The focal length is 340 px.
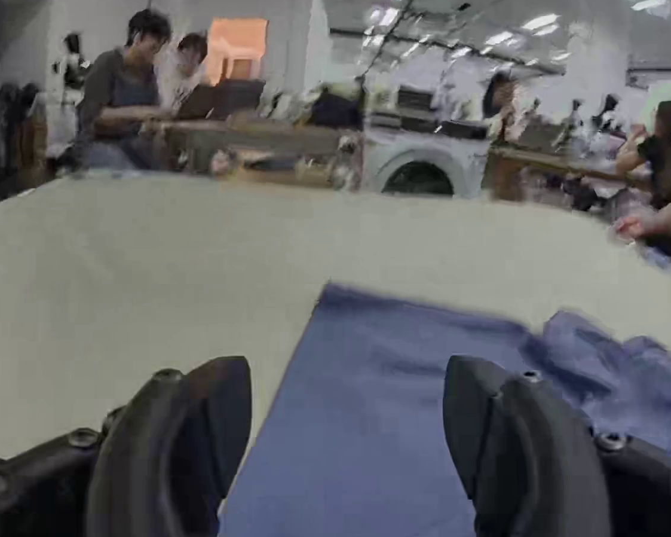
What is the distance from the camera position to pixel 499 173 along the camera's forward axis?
4.831 ft

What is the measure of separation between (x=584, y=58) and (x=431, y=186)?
20.245 ft

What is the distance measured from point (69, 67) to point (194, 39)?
6.739 feet

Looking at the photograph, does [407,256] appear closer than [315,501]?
No

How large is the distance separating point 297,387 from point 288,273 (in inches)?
9.85

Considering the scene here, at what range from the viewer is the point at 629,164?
1.280 m

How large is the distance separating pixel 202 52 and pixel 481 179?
1863 millimetres

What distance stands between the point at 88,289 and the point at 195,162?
1422mm

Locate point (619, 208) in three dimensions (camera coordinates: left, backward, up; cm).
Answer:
(-156.4, -143.1, 25.5)

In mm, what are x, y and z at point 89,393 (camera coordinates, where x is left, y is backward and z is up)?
(243, -275, -136)

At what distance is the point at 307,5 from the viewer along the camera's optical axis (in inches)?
192.47

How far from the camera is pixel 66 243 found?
515 millimetres

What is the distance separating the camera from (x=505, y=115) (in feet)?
6.273

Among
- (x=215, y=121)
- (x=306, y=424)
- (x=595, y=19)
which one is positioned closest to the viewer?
(x=306, y=424)

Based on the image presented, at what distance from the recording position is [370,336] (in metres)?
0.416

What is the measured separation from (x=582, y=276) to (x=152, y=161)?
1.818m

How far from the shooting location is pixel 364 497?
236 millimetres

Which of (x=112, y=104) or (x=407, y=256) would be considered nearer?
(x=407, y=256)

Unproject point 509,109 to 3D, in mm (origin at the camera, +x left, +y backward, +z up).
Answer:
(-1173, -1902, 1026)

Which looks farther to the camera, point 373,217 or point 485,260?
point 373,217

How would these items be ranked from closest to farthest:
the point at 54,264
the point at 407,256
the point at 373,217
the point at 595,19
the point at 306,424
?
1. the point at 306,424
2. the point at 54,264
3. the point at 407,256
4. the point at 373,217
5. the point at 595,19

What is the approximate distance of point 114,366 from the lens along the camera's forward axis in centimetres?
31.4

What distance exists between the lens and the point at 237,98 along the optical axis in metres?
1.527
